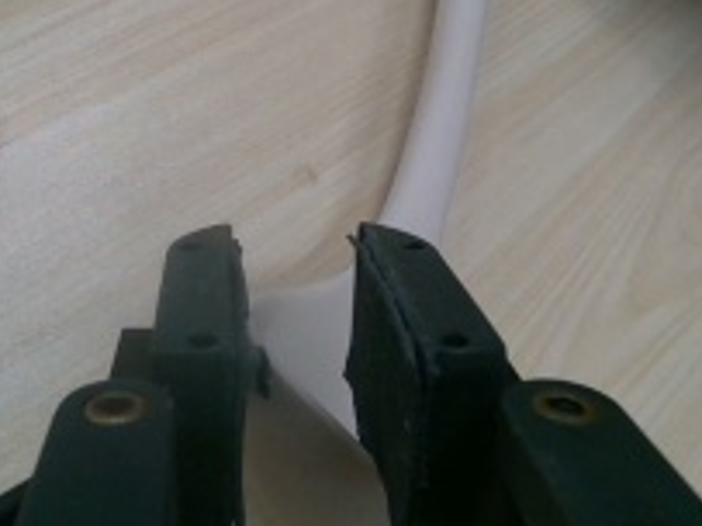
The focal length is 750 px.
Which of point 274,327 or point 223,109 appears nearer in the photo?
point 274,327

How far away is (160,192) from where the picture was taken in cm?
15.0

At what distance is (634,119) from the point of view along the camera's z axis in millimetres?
248

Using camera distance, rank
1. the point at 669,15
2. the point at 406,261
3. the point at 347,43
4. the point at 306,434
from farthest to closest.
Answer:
the point at 669,15 > the point at 347,43 > the point at 306,434 > the point at 406,261

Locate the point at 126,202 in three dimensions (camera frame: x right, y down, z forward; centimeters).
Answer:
(-4.5, -1.2, 14.5)

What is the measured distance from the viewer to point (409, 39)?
208mm

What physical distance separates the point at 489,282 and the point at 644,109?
0.331 ft

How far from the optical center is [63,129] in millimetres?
144

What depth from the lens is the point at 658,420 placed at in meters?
0.203

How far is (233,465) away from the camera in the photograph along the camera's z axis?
0.246 feet

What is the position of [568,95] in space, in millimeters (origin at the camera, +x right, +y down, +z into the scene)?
(63, -50, 235)

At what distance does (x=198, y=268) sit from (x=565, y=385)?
0.139ft

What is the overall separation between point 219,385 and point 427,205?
0.372 ft

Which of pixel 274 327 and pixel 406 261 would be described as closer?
pixel 406 261

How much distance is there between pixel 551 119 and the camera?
0.743ft

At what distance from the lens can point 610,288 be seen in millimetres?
212

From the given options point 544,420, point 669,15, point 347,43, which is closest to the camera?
point 544,420

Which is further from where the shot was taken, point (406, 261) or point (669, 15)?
point (669, 15)

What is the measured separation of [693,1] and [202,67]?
0.685 ft

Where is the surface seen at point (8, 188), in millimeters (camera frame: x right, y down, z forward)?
(-65, -14, 133)

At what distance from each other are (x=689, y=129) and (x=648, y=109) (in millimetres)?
18

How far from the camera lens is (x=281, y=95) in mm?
177

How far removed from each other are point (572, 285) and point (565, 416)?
13.6cm
